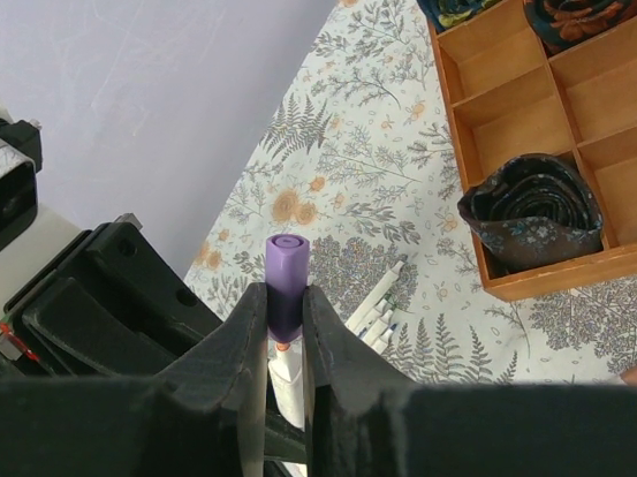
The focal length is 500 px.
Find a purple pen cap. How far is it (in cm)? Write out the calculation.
Pixel: (286, 264)
Endpoints: (287, 234), (287, 342)
Span in the image = 342 - 234 = 108 px
Real span ~ 3.2 cm
Distance from the camera = focal length * real span / span in the image = 500 * 3.2 / 108 = 14.8 cm
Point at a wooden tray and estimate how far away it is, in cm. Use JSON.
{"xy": [624, 104], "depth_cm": 39.3}
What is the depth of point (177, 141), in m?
0.704
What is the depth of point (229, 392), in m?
0.072
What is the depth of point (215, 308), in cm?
67.4
